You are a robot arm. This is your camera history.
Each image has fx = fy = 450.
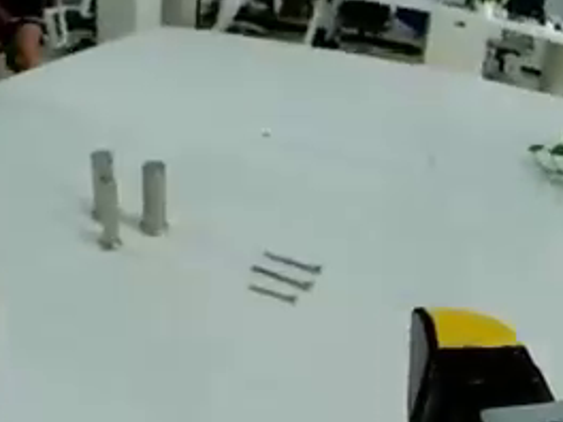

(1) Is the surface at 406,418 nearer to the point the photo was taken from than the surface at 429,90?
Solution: yes
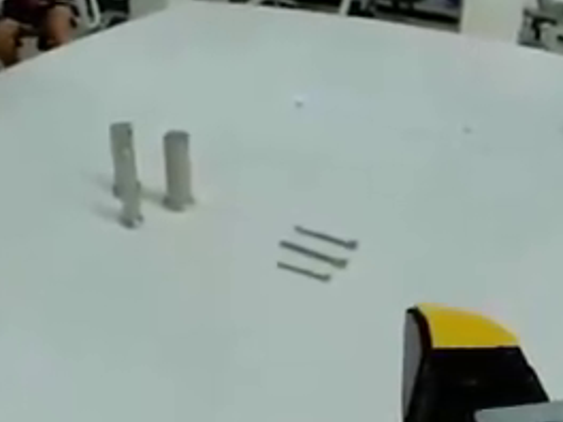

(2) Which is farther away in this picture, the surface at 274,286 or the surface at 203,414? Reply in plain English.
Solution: Between the surface at 274,286 and the surface at 203,414, the one lying at greater depth is the surface at 274,286.
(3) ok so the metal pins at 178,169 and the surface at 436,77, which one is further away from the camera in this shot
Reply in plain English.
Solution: Of the metal pins at 178,169 and the surface at 436,77, the one sitting further away is the surface at 436,77.
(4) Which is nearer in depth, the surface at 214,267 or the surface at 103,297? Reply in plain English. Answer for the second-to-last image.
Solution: Measured from the camera, the closer of the surface at 214,267 and the surface at 103,297 is the surface at 103,297.
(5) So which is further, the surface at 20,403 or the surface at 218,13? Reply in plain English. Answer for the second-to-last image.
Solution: When the surface at 20,403 and the surface at 218,13 are compared by camera distance, the farther is the surface at 218,13.
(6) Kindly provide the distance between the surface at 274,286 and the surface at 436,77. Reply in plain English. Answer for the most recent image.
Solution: The surface at 274,286 and the surface at 436,77 sit about 530 mm from each other.
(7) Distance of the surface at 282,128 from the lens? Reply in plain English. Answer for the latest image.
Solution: The depth of the surface at 282,128 is 504 mm.
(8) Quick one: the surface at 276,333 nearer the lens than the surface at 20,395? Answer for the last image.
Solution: no
